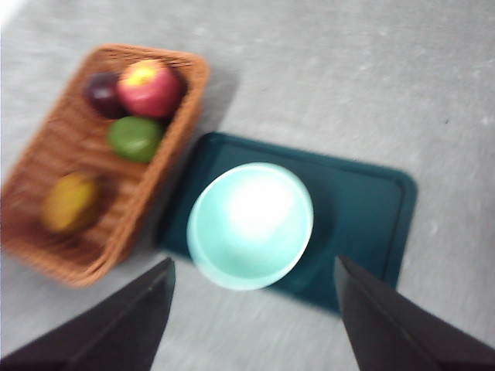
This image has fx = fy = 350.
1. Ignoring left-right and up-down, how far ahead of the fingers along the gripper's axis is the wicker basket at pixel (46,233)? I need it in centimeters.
Estimated 28.2cm.
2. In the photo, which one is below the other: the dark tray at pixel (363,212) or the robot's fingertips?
In the photo, the robot's fingertips are below the dark tray at pixel (363,212).
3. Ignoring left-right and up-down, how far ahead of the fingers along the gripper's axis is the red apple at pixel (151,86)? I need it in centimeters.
Estimated 32.3cm.
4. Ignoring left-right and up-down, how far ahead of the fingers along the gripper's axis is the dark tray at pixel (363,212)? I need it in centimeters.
Estimated 23.0cm.
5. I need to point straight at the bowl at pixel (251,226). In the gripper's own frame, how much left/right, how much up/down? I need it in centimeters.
It's 0.3cm left and 11.1cm down.
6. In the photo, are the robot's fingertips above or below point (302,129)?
The robot's fingertips appear below point (302,129) in the photo.
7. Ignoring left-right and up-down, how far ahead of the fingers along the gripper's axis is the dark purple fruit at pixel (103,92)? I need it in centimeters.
Estimated 34.7cm.
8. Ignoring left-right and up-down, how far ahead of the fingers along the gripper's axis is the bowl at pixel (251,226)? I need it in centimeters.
Estimated 24.0cm.
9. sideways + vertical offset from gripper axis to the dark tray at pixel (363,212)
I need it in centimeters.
Move 11.6cm right and 9.0cm down.
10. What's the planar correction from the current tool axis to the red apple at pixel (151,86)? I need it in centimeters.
Adjust 12.1cm left and 3.0cm up.
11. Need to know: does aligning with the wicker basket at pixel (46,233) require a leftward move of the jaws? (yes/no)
yes
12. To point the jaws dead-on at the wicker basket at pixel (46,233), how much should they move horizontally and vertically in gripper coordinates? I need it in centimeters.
Move 25.8cm left and 14.2cm down.
